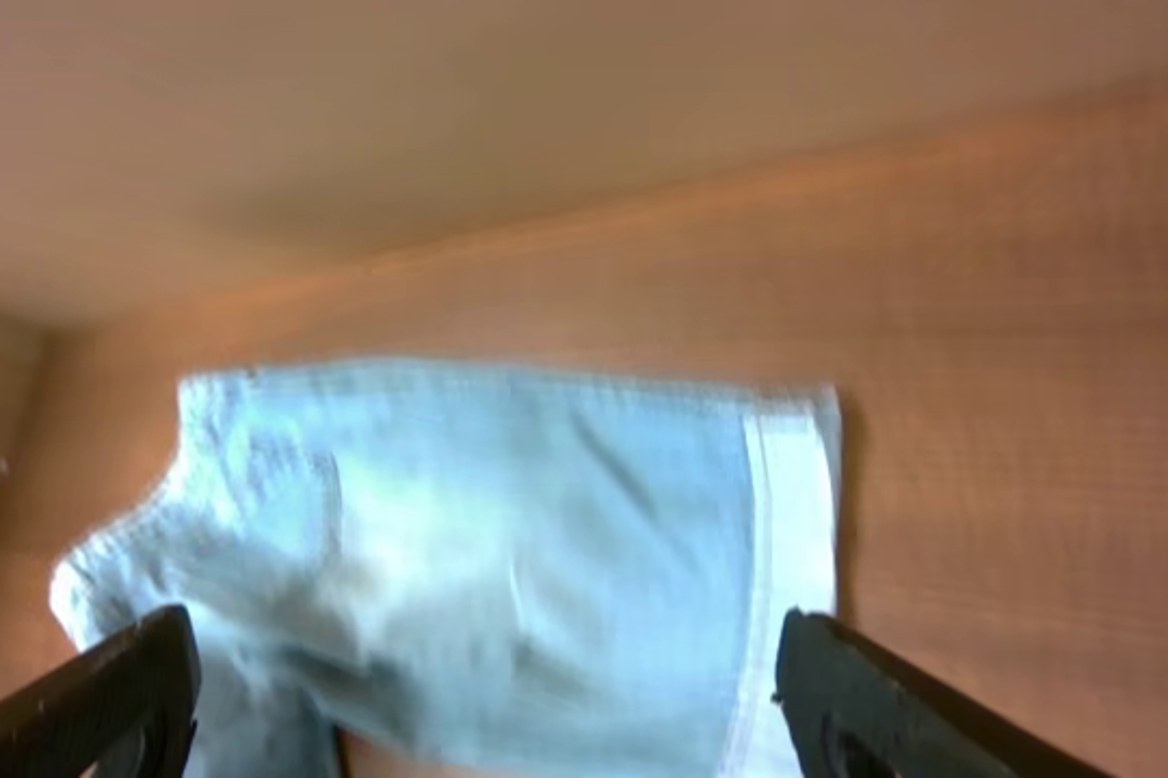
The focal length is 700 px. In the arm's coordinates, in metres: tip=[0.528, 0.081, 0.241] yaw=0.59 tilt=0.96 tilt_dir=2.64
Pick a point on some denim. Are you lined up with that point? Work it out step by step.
Denim: pixel (489, 554)
Where the gripper would land if it went straight down: (836, 664)
Offset right in the image ≈ -0.175 m
Offset up in the image ≈ 0.060 m
Image right, in the arm's axes = (cos(yaw), sin(yaw)) = (cos(0.59), sin(0.59)) = (0.831, 0.556)
Image up, in the arm's axes = (-sin(yaw), cos(yaw)) = (-0.556, 0.831)
Move = offset right × image right + offset up × image up = -0.175 × (0.831, 0.556) + 0.060 × (-0.556, 0.831) = (-0.179, -0.047) m
New position = tip + move = (0.528, 0.081) + (-0.179, -0.047) = (0.349, 0.034) m
Length of the move = √((-0.179)² + (-0.047)²) = 0.185 m
Lined up (within 0.02 m)? 0.185 ≥ 0.02, so no
